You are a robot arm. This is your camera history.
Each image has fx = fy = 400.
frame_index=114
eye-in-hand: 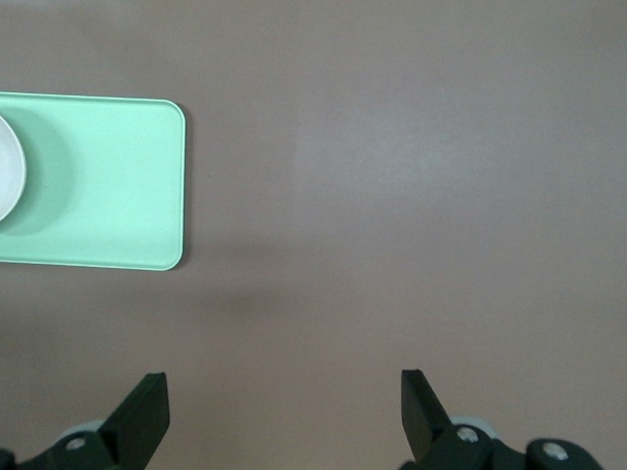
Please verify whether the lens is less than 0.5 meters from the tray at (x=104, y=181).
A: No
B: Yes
A

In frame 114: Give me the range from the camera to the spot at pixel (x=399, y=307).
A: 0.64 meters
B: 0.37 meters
A

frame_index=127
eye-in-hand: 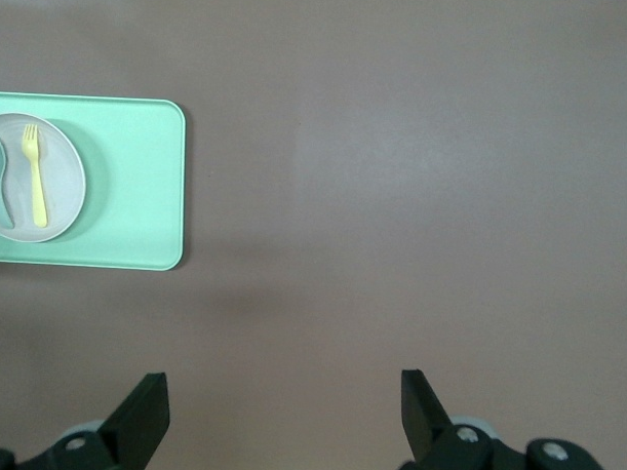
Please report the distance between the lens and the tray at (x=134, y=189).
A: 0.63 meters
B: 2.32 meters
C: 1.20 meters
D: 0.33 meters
A

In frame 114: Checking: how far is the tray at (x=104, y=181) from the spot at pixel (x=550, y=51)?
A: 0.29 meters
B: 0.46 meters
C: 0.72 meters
C

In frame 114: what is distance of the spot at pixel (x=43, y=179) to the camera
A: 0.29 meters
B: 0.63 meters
B

